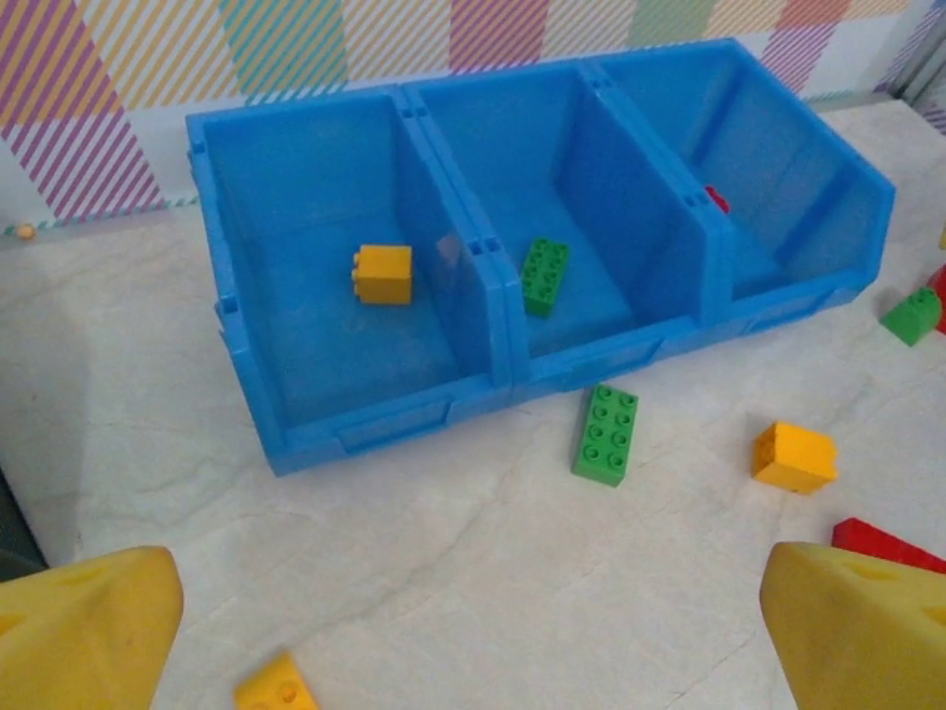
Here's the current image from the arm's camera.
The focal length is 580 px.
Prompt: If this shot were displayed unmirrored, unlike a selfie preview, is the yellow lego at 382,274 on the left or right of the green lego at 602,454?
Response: Left.

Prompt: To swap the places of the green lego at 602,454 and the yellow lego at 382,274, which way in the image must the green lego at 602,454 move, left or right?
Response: Left.

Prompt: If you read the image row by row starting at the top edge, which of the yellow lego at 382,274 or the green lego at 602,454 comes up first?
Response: The yellow lego.

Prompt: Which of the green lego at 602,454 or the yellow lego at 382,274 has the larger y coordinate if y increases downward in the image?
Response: The green lego.

